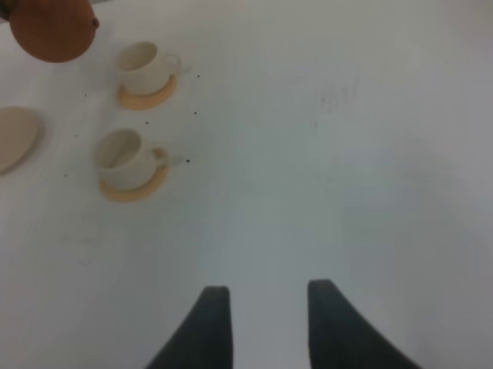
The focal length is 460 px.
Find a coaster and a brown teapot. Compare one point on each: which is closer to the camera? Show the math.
Coaster: pixel (131, 101), depth ~ 57.2 cm
Brown teapot: pixel (55, 30), depth ~ 46.2 cm
Compare the depths: 46.2 < 57.2
Closer to the camera: brown teapot
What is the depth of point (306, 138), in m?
0.49
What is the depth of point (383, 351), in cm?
8.2
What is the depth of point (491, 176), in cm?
41.7
